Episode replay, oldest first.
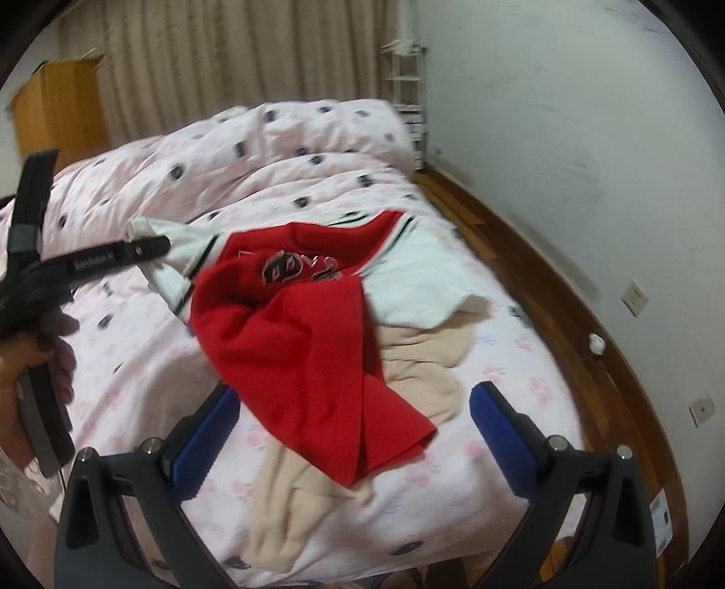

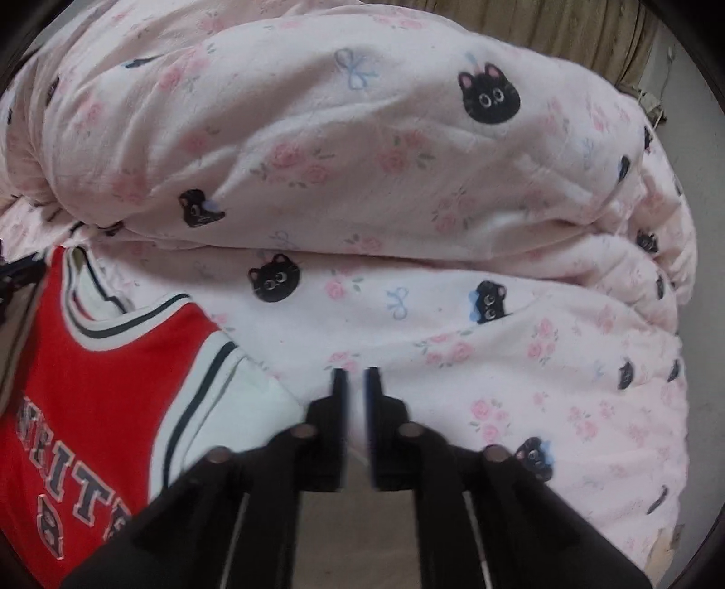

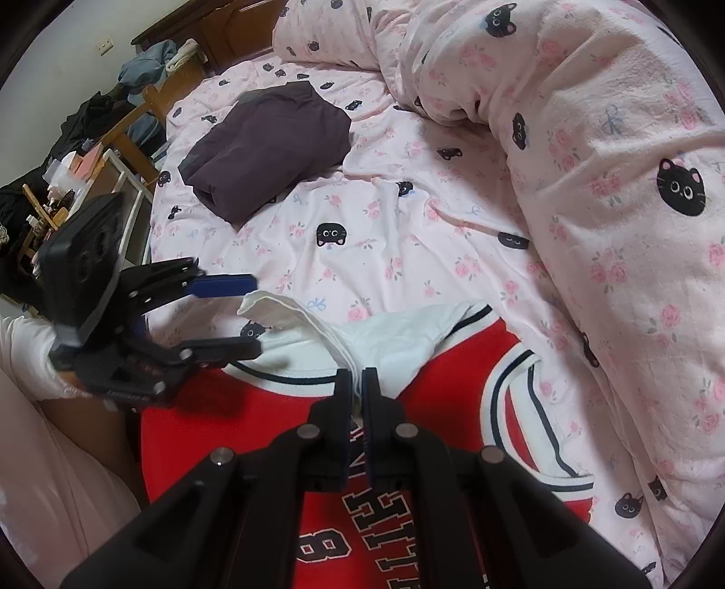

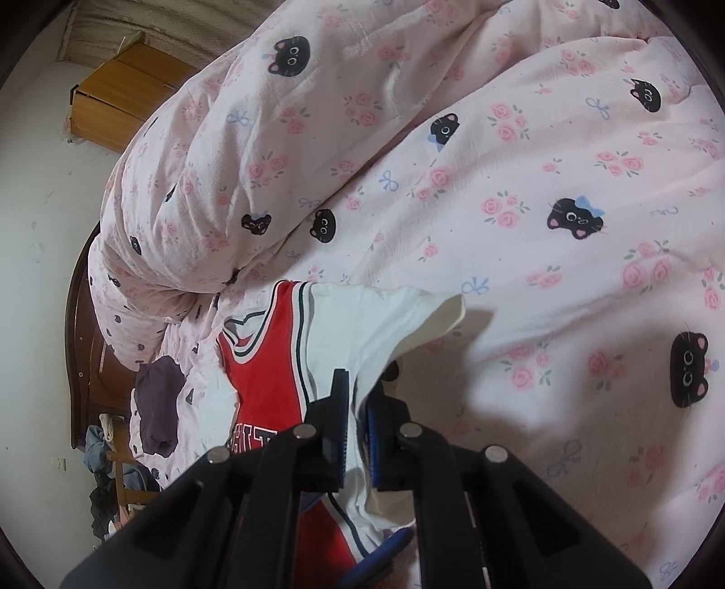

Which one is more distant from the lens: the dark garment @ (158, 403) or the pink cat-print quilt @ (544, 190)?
dark garment

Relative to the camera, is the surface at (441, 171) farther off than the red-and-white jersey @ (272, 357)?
no

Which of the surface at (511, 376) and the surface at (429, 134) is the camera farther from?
surface at (429, 134)

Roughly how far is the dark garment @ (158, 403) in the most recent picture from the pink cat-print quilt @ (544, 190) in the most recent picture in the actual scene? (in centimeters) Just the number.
64.5

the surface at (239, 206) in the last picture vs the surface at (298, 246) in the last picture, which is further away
surface at (298, 246) in the last picture

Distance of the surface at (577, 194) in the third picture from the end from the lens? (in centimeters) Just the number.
11.2

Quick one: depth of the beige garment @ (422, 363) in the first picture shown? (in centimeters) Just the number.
22.3

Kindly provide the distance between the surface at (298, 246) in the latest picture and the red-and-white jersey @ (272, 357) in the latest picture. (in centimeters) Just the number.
11.0

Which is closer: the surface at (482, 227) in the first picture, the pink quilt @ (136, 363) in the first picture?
pink quilt @ (136, 363) in the first picture

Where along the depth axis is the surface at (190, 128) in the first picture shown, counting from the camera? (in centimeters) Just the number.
54.6

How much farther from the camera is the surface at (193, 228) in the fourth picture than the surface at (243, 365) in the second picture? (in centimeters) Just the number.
7.9

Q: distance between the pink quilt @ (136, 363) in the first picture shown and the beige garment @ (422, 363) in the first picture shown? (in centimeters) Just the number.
33.1

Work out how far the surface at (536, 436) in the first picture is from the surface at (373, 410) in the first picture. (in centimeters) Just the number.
13.1

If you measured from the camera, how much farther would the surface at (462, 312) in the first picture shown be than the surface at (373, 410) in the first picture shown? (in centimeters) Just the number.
6.7

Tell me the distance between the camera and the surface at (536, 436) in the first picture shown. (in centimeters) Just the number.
6.7

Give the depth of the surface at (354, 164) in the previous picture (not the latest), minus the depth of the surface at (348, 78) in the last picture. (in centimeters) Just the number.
18.1

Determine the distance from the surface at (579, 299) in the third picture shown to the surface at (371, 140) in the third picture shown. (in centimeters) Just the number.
31.2

